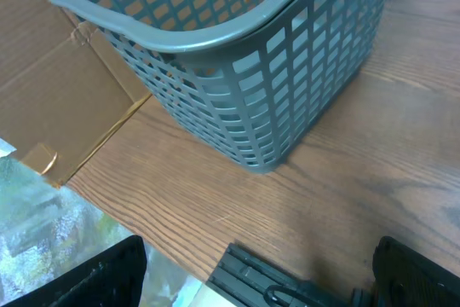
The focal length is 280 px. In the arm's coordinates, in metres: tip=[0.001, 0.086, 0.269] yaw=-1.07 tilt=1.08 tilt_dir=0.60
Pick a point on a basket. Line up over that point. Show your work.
Basket: pixel (244, 64)
Spot straight below the gripper: below the picture
Offset right in the picture ~ -0.020 m
Offset up in the picture ~ 0.168 m
Picture right, in the arm's axes = (cos(yaw), sin(yaw)) = (cos(-1.07), sin(-1.07)) = (0.480, -0.877)
Picture up, in the arm's axes = (-sin(yaw), cos(yaw)) = (0.877, 0.480)
Move = offset right * picture right + offset up * picture up = -0.020 * (0.480, -0.877) + 0.168 * (0.877, 0.480) = (0.138, 0.098) m
Target = tip + move = (0.001, 0.086) + (0.138, 0.098) = (0.139, 0.184) m
Length of the move = sqrt(0.138**2 + 0.098**2) = 0.169 m
Lined up before moving (within 0.02 m)? 0.169 >= 0.02, so no
